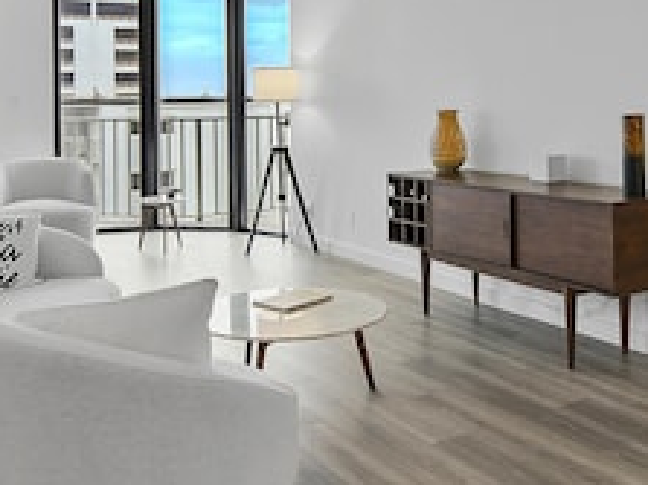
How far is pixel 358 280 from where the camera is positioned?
616 centimetres

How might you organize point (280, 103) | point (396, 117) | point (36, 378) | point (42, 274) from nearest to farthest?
point (36, 378) → point (42, 274) → point (396, 117) → point (280, 103)

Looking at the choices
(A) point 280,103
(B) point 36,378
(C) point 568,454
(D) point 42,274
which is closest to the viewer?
(B) point 36,378

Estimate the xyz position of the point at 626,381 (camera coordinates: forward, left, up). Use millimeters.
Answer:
(4094, -1283, -591)

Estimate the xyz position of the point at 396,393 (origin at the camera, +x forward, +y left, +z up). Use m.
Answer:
(3.85, -0.29, -0.62)

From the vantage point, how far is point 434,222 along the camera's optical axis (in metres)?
5.12

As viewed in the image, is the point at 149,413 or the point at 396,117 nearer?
the point at 149,413

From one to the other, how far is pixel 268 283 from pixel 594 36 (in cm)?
256

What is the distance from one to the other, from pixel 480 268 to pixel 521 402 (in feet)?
3.66

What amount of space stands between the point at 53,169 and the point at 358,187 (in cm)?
221

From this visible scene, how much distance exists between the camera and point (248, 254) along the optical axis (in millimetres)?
7108

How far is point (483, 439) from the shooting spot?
337cm

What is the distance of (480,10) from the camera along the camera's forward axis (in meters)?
5.41

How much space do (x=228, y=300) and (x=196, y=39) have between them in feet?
15.3

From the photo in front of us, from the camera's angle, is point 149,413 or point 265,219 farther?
point 265,219

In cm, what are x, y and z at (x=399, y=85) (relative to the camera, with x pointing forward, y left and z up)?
(618, -49, 107)

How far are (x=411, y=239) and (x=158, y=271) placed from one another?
6.65 feet

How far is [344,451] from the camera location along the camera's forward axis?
10.6 ft

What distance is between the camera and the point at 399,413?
361 cm

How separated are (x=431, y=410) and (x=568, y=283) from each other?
102 cm

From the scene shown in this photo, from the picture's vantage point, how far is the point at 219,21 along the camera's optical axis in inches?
312

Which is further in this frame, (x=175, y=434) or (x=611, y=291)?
(x=611, y=291)

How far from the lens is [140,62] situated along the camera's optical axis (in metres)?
7.84
